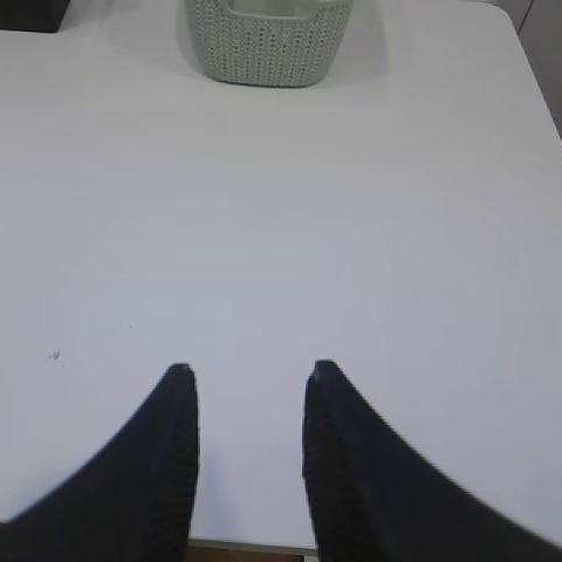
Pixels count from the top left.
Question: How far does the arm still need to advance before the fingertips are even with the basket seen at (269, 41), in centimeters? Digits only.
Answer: 42.3

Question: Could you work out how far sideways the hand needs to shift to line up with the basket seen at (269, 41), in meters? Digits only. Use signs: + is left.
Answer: -0.027

